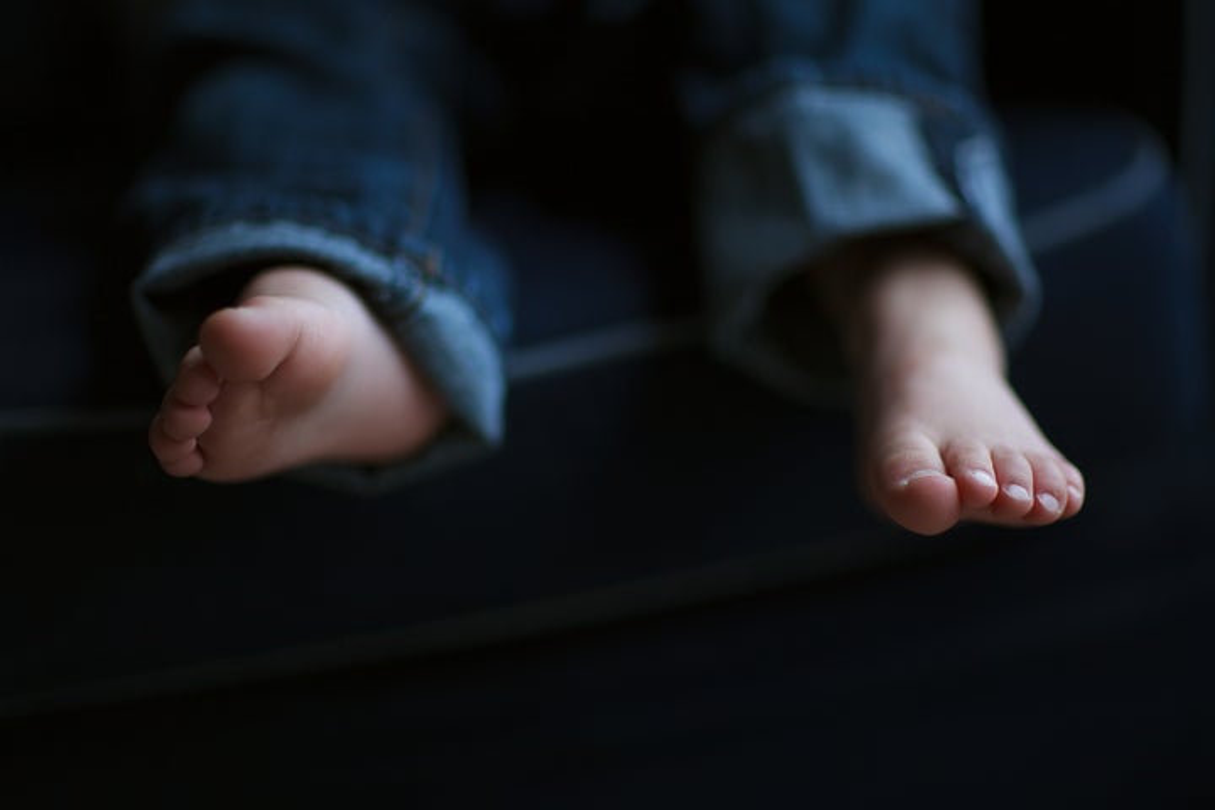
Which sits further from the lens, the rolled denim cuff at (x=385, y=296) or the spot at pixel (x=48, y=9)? The spot at pixel (x=48, y=9)
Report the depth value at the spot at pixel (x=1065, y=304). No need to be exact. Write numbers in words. Sixty-one centimetres
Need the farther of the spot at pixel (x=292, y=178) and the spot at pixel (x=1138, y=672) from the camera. The spot at pixel (x=1138, y=672)
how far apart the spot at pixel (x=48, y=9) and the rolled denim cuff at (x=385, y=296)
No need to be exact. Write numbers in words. Thirty centimetres
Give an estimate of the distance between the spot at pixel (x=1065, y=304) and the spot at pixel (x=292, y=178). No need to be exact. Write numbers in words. Twenty-six centimetres
